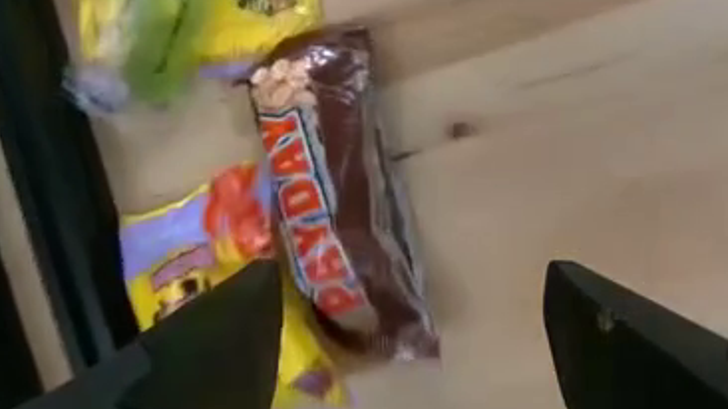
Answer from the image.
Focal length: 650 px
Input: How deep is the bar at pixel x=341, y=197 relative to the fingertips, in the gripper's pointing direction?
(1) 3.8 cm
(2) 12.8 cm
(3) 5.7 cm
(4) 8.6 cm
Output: 3
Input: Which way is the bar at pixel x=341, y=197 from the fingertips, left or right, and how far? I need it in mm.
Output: Left: 16 mm.
